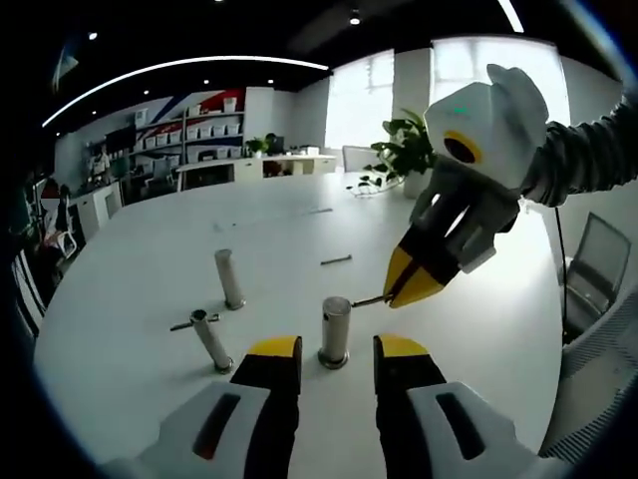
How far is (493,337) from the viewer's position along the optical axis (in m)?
0.172

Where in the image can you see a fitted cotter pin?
(190, 321)

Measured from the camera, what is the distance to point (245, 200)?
1.997ft

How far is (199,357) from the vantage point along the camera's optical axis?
0.143 m

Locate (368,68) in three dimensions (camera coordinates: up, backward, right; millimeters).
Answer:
(3076, -2728, 628)

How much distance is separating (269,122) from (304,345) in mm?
5519

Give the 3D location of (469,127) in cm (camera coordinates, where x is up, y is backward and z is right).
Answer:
(6.2, -8.2, 7.2)

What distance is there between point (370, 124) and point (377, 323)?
3.593 m

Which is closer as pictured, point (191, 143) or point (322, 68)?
point (322, 68)

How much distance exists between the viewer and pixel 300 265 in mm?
299

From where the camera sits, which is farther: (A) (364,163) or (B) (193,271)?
(A) (364,163)

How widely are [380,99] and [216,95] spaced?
12.605 ft

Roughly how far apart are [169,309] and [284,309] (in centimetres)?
14.3

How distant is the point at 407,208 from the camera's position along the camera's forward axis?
2.032ft

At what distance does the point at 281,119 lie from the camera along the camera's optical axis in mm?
4614

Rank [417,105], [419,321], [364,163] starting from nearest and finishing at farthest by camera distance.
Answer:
[419,321], [364,163], [417,105]

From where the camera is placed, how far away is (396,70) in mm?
2175

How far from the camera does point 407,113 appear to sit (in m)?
0.676
